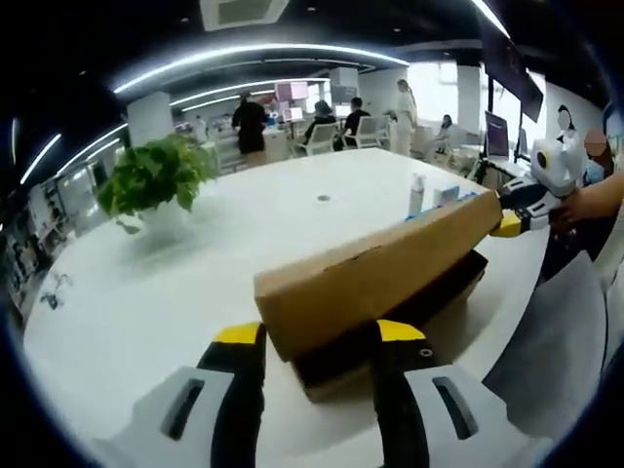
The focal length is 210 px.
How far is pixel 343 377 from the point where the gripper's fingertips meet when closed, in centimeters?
8.0

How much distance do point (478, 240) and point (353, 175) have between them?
69.6cm

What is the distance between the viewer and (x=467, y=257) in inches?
9.56

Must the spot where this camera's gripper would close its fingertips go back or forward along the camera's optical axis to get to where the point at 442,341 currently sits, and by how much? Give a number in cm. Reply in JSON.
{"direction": "forward", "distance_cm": 10.1}

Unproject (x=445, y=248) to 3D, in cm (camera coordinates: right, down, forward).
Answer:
(9.5, 1.2, 13.5)

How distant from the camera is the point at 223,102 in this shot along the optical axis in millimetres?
4556

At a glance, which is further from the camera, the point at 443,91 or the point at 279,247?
the point at 443,91

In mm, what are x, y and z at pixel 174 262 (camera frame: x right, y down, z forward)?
(-353, 74, 405)

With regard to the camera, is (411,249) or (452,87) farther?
(452,87)

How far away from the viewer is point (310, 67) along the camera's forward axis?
471.8cm

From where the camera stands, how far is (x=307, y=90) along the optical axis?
9.653 ft

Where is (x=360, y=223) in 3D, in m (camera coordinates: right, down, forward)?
(0.099, -0.021, 0.498)

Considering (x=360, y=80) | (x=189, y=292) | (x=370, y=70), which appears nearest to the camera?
(x=189, y=292)

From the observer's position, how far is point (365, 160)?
3.306 ft

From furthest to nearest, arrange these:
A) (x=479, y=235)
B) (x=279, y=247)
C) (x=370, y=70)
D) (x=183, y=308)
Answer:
(x=370, y=70)
(x=279, y=247)
(x=183, y=308)
(x=479, y=235)

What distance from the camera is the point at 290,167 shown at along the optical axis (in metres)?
0.98

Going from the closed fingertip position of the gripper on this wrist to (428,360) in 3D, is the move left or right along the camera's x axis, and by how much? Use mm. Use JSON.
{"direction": "right", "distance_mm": 48}

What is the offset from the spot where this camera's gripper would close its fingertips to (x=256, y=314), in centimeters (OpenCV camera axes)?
(-9.6, 7.8, 17.0)

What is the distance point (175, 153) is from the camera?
393mm

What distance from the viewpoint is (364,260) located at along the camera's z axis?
0.11 m

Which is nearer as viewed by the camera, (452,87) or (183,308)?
(183,308)

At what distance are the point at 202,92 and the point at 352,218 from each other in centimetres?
628.5

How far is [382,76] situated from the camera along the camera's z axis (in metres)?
4.62

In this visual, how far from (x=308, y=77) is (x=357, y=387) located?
703.7 cm

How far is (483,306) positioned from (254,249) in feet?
1.54

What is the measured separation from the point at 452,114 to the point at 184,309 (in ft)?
18.08

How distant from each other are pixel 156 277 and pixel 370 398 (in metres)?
0.49
